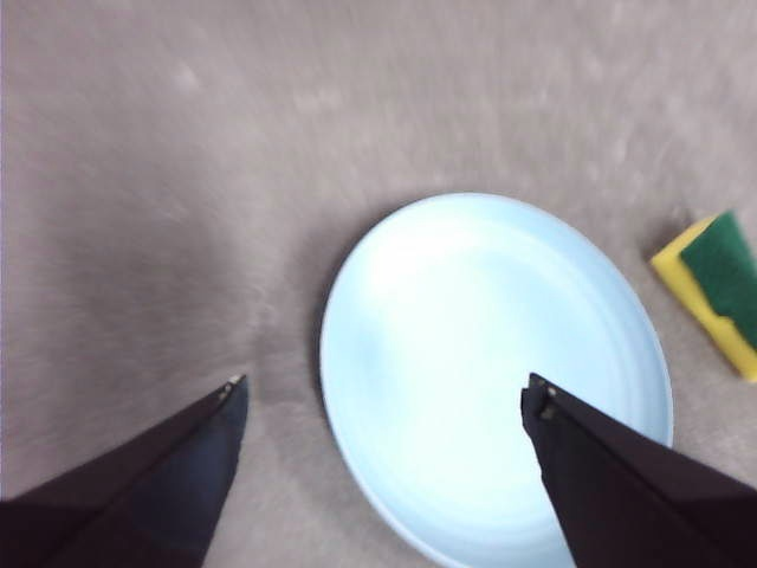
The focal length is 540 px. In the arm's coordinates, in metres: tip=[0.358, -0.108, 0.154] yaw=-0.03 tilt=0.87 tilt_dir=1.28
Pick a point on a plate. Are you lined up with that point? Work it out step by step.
Plate: pixel (468, 292)
Going straight down, the gripper lands at: (300, 472)
Gap right in the image ≈ 0.092 m
Gap up in the image ≈ 0.104 m
Image right, in the arm's axes = (cos(yaw), sin(yaw)) = (cos(-0.03), sin(-0.03)) = (1.000, -0.030)
Image up, in the arm's axes = (-sin(yaw), cos(yaw)) = (0.030, 1.000)
Move = gap right × image right + gap up × image up = 0.092 × (1.000, -0.030) + 0.104 × (0.030, 1.000) = (0.095, 0.101) m
Target = tip + move = (0.358, -0.108) + (0.095, 0.101) = (0.453, -0.007) m
Distance to move = √(0.095² + 0.101²) = 0.139 m
Lined up (within 0.02 m)? 0.139 ≥ 0.02, so no
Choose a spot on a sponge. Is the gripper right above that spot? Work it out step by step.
Sponge: pixel (707, 266)
Going straight down, the gripper lands at: (300, 472)
Gap right in the image ≈ 0.252 m
Gap up in the image ≈ 0.134 m
Image right, in the arm's axes = (cos(yaw), sin(yaw)) = (cos(-0.03), sin(-0.03)) = (1.000, -0.030)
Image up, in the arm's axes = (-sin(yaw), cos(yaw)) = (0.030, 1.000)
Move = gap right × image right + gap up × image up = 0.252 × (1.000, -0.030) + 0.134 × (0.030, 1.000) = (0.256, 0.126) m
Target = tip + move = (0.358, -0.108) + (0.256, 0.126) = (0.614, 0.018) m
Distance to move = √(0.256² + 0.126²) = 0.285 m
Lined up (within 0.02 m)? 0.285 ≥ 0.02, so no
